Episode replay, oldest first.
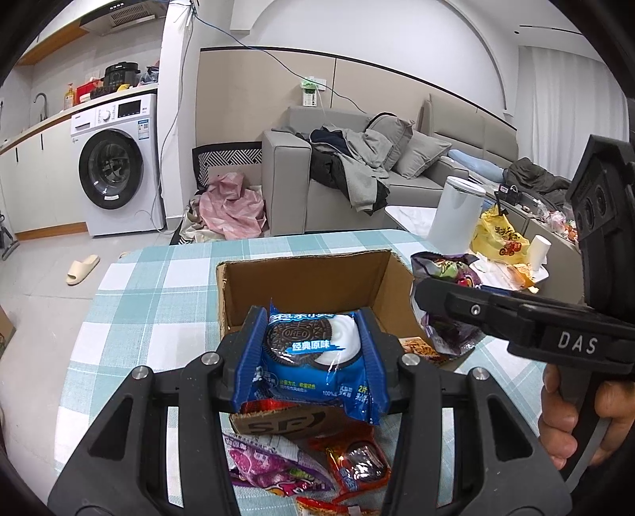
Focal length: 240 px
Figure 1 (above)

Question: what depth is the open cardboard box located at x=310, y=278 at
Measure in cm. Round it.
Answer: 28 cm

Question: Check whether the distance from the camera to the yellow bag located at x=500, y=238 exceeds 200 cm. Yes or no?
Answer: no

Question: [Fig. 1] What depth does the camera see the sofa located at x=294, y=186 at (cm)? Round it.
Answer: 121 cm

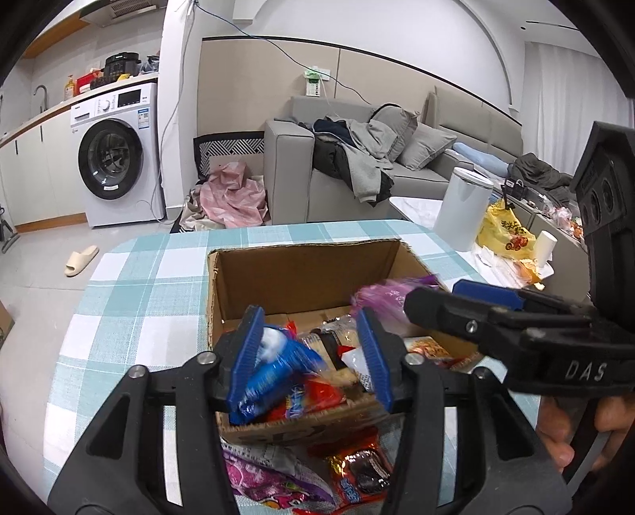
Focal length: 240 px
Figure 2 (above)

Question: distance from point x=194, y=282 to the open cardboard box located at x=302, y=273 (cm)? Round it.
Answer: 18 cm

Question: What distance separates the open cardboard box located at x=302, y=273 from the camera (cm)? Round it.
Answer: 26 cm

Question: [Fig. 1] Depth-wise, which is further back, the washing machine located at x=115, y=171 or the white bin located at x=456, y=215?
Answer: the washing machine

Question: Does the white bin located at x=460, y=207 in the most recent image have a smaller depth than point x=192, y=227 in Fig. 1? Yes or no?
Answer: yes

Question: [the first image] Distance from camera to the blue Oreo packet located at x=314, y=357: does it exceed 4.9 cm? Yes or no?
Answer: yes

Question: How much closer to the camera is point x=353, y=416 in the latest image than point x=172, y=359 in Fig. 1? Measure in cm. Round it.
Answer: 12 cm

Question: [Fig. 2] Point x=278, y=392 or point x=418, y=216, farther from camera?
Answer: point x=418, y=216

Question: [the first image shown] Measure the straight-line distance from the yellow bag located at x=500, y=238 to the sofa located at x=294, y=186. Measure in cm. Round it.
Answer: 97 cm

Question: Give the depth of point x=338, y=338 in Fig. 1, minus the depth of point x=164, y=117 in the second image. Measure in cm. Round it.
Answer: -90 cm

